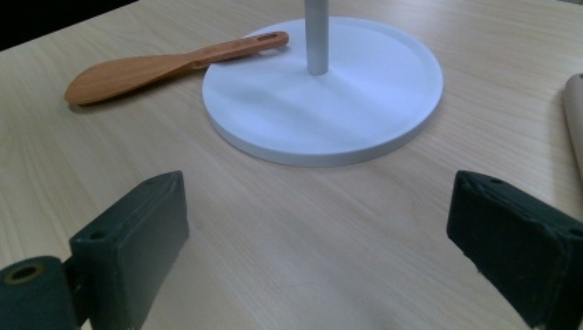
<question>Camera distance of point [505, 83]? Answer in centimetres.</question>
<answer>about 25.1 cm</answer>
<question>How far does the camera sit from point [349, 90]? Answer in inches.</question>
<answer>about 9.7 in</answer>
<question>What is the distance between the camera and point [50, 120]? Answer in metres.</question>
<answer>about 0.275 m</answer>
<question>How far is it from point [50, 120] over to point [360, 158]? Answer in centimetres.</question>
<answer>about 28.2 cm</answer>
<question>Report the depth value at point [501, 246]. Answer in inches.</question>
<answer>about 3.0 in</answer>
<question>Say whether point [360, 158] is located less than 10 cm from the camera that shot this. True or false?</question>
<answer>false</answer>
